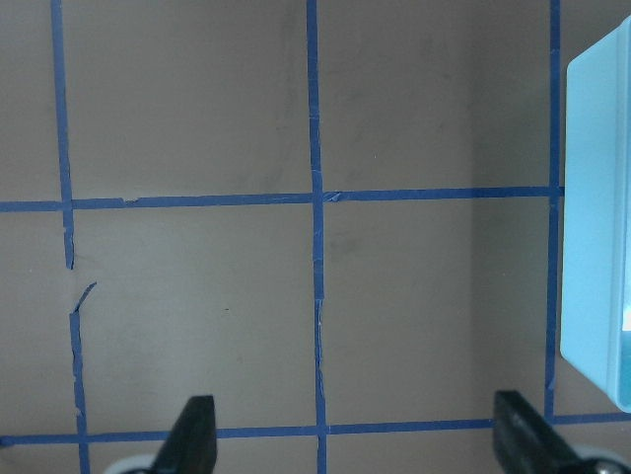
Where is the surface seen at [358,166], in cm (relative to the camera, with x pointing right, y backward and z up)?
(4.0, -45.3, 7.0)

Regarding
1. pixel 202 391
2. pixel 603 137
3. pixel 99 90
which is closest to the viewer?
pixel 603 137

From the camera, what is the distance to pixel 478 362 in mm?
475

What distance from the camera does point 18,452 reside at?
0.47 metres

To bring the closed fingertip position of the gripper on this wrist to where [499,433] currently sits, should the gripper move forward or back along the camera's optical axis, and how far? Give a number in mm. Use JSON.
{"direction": "back", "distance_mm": 20}

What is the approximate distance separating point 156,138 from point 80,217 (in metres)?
0.11

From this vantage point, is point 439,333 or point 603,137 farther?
point 439,333

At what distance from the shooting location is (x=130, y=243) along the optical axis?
456mm

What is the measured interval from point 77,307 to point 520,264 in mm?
450

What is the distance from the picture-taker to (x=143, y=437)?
0.48 m

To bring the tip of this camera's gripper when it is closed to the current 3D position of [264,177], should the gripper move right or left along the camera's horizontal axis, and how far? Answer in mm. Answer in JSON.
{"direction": "left", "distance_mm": 64}

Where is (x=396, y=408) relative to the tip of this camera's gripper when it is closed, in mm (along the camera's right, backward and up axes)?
(71, -318, -121)

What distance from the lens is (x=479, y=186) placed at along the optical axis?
1.503 feet

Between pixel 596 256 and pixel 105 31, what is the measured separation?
0.50 meters

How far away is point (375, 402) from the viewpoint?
0.48m

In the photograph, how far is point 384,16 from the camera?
440 mm

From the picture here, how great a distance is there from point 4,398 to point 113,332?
13.5 centimetres

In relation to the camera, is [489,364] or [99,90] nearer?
[99,90]

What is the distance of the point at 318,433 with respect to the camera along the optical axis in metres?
0.48

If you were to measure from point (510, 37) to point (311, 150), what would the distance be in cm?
22.2

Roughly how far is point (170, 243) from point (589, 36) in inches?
18.11

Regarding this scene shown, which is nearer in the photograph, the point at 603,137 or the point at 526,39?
the point at 603,137

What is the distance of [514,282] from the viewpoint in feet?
1.54

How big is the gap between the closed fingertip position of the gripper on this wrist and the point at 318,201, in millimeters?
310

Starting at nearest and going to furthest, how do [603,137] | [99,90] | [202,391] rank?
1. [603,137]
2. [99,90]
3. [202,391]

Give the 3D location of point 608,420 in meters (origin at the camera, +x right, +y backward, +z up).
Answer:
(0.310, -0.484, -0.195)

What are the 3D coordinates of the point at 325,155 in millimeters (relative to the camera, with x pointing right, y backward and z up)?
(8, -452, 80)
